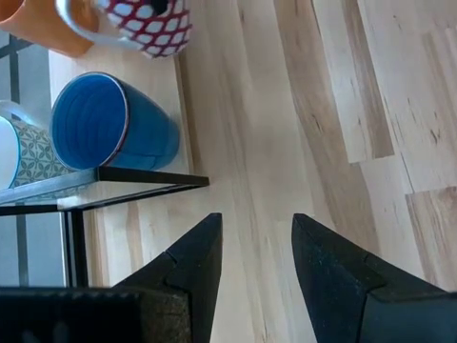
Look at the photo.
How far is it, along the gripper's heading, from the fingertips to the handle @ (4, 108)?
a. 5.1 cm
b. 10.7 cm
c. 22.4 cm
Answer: c. 22.4 cm
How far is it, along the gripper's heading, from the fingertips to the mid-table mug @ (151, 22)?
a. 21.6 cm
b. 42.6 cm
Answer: a. 21.6 cm
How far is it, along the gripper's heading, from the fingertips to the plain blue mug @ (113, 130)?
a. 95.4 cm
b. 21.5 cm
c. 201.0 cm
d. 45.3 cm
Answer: b. 21.5 cm
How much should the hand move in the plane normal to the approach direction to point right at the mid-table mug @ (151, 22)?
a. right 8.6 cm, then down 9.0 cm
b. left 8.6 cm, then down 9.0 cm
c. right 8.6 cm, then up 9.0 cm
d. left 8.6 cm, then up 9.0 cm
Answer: d. left 8.6 cm, then up 9.0 cm
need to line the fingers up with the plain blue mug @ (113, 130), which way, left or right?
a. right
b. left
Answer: b. left
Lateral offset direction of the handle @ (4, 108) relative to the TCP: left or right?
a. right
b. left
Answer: b. left
